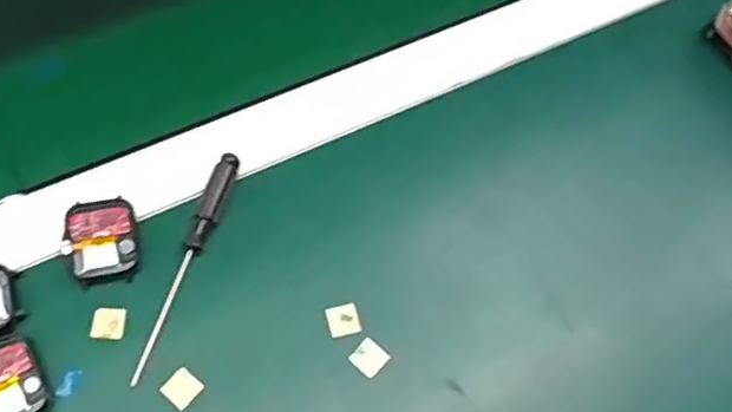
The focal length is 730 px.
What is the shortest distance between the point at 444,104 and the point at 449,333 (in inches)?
5.37

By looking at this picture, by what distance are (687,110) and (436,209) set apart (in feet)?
0.596

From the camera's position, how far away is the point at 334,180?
415mm

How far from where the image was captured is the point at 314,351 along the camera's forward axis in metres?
0.377

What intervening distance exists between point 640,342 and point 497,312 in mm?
85

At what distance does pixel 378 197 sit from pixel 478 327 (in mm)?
89

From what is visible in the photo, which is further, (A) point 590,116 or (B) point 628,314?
(A) point 590,116

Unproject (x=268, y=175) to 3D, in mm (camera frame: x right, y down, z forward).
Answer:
(-54, -17, 405)

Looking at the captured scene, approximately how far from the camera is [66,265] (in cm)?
37.3

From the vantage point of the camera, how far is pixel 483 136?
45.2cm

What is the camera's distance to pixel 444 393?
0.377 meters

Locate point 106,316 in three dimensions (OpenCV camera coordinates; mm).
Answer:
(-133, 57, 369)

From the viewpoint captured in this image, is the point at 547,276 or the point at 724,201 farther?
the point at 724,201

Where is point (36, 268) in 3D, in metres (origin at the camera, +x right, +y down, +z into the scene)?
(-0.172, 0.033, 0.369)

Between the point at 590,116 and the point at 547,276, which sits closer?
the point at 547,276

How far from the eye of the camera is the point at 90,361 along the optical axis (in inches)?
14.09

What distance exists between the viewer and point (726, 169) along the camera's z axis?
1.558ft

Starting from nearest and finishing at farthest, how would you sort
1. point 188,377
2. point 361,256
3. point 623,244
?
1. point 188,377
2. point 361,256
3. point 623,244

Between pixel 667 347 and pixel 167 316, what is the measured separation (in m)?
0.277

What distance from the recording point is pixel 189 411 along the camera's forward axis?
35.5cm

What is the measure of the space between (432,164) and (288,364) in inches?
5.76

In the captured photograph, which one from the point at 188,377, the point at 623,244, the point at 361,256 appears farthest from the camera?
the point at 623,244

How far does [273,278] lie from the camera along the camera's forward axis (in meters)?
0.388
